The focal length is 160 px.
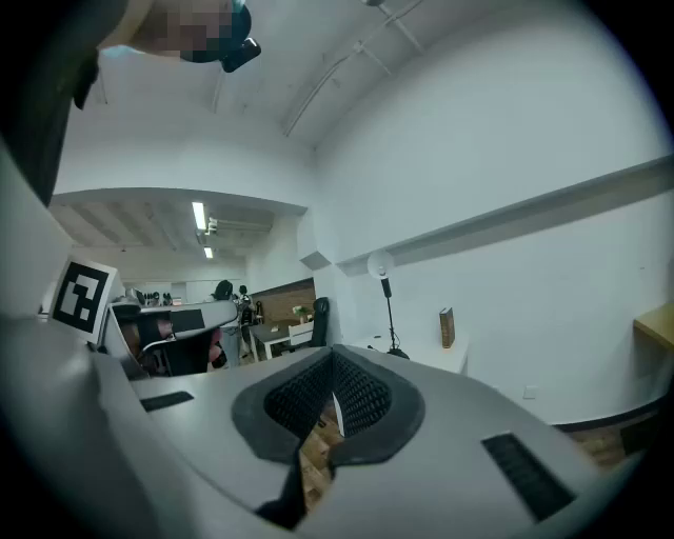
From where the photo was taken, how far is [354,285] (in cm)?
160.7

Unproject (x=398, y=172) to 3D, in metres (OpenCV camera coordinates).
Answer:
(0.450, -0.693, 1.010)

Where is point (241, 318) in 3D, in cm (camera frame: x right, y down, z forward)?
(-231.5, 124.1, 347.1)

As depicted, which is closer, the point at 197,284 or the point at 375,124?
the point at 375,124

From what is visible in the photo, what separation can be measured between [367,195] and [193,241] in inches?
211.86

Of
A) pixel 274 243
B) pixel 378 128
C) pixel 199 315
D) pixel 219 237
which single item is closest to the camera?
pixel 199 315

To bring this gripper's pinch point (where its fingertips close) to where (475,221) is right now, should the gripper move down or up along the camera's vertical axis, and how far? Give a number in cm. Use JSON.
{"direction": "up", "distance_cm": 32.8}

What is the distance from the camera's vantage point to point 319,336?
148.0cm

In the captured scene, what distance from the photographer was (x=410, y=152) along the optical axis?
0.922 meters

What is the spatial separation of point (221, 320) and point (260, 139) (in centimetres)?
207.1

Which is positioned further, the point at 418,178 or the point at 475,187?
the point at 418,178

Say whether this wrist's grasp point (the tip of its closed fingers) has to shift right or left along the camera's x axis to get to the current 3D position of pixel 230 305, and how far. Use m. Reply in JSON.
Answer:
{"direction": "left", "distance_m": 0.109}

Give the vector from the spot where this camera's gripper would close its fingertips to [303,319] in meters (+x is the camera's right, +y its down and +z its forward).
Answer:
(-0.464, 0.696, 2.112)

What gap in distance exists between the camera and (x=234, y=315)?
0.501 ft

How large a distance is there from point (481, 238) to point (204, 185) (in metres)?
2.075

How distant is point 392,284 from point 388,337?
1.439 feet

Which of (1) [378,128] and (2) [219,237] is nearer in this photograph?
(1) [378,128]

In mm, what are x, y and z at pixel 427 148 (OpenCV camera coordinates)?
(599, -787, 826)

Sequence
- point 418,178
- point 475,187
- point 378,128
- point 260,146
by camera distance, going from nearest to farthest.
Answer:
point 475,187 → point 418,178 → point 378,128 → point 260,146

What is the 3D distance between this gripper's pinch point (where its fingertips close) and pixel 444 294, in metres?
1.114

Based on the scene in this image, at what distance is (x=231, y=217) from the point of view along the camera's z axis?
3236 mm

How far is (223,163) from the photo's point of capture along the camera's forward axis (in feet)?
3.754

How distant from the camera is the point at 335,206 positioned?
1.569 metres

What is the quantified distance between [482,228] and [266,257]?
3949 millimetres

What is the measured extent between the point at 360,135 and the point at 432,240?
1191 millimetres

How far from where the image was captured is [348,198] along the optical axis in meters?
1.427

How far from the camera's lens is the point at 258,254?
445.4cm
